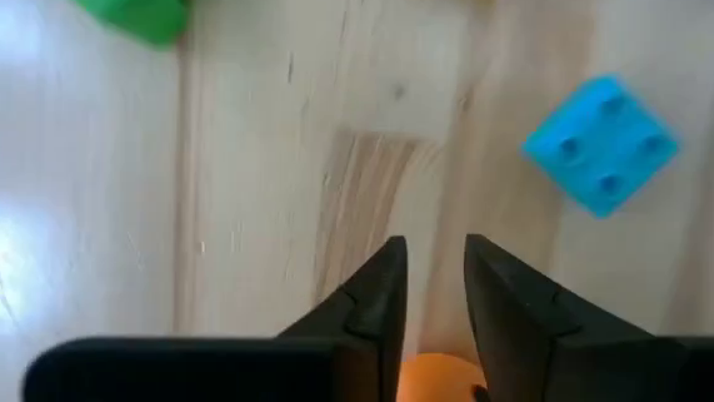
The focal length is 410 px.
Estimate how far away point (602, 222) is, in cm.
14.5
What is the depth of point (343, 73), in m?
0.145
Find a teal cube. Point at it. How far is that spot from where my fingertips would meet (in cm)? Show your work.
Where the fingertips would meet: at (437, 252), depth ~ 11.0 cm
Teal cube: at (603, 144), depth ~ 12.1 cm
Ahead = object depth - fingertip depth = 12.1 - 11.0 = 1.1 cm
Right of the fingertips ~ 5.1 cm
Down from the fingertips ~ -3.0 cm
Distance = sqrt(ahead**2 + right**2 + down**2) = sqrt(1.1**2 + 5.1**2 + (-3.0)**2) = 6.0 cm
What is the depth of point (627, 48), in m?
0.136
